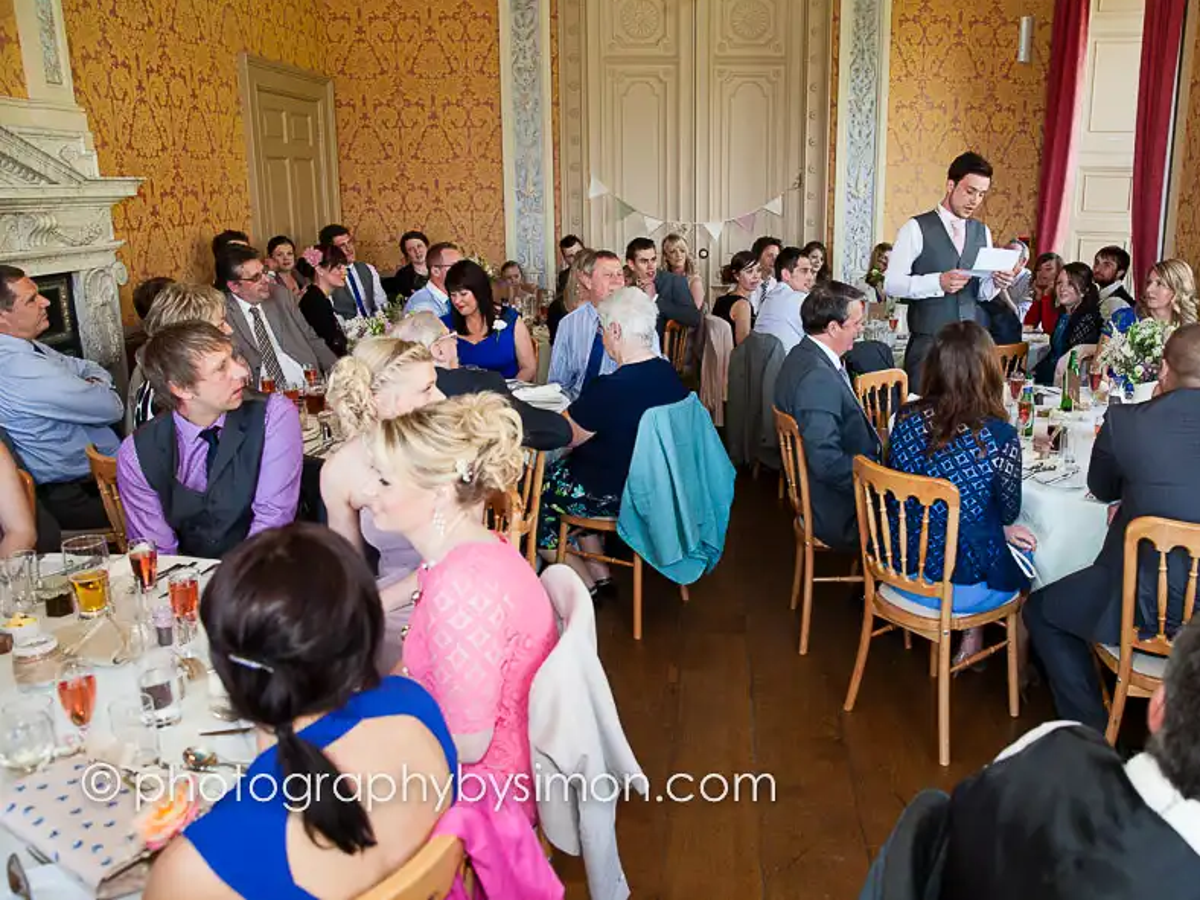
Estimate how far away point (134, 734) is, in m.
1.643
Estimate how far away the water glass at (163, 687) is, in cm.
178.0
